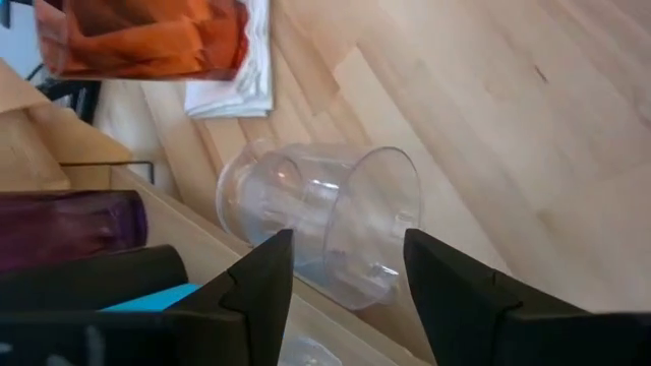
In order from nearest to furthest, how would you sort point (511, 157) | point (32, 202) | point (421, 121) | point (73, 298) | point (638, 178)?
point (638, 178)
point (511, 157)
point (421, 121)
point (73, 298)
point (32, 202)

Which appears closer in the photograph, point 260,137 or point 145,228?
point 260,137

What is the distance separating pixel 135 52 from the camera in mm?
197

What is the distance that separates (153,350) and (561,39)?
0.549 ft

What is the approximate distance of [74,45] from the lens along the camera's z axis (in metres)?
0.177

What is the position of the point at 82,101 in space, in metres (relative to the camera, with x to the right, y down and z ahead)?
(-0.393, -0.138, 0.537)

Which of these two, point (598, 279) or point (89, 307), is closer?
point (598, 279)

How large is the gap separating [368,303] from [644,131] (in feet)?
0.474

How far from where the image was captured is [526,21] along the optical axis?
0.450 ft

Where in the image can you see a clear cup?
(326,220)

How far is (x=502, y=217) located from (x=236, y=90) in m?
0.202

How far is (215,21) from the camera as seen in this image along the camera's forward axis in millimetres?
223

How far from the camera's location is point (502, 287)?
0.221 feet

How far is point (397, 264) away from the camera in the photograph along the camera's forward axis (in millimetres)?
186

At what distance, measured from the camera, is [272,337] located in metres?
0.076

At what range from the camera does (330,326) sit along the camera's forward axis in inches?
6.62

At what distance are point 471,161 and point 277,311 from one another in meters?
0.120

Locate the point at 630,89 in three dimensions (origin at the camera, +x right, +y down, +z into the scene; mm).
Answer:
(113, -35, 119)
